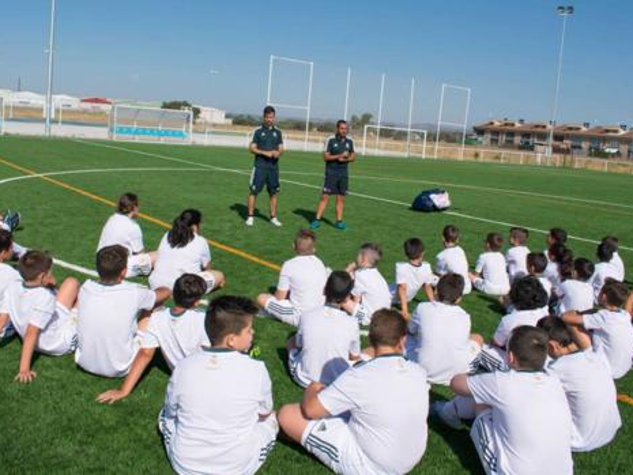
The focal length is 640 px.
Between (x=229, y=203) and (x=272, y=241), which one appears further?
(x=229, y=203)

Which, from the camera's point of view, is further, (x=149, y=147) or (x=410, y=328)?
(x=149, y=147)

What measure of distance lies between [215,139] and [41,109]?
1512 inches

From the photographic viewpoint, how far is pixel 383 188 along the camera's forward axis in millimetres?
21546

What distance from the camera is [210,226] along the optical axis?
488 inches

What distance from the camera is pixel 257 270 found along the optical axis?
9271 millimetres

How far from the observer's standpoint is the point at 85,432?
4.43m

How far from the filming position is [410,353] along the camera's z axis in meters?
5.87

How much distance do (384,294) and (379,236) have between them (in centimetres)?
581

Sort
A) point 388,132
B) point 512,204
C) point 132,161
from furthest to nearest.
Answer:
point 388,132 → point 132,161 → point 512,204

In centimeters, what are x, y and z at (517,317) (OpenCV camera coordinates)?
(182, 73, 583)

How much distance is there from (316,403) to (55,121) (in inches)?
2450

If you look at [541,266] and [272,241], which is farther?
[272,241]

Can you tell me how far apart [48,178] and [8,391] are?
43.6 feet

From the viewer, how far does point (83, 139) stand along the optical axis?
37.8m

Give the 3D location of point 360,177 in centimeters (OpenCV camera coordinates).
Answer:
(170, -234, 2506)

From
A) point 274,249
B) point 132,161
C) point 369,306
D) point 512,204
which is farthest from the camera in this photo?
point 132,161

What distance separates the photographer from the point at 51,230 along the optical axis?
10.7m

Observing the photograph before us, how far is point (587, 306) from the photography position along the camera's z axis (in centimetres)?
712

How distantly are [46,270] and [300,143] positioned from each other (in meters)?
45.6

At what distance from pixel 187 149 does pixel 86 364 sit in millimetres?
32422

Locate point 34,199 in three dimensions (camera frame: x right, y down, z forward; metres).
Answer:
(-6.01, -0.81, 13.61)

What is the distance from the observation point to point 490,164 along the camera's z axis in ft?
157
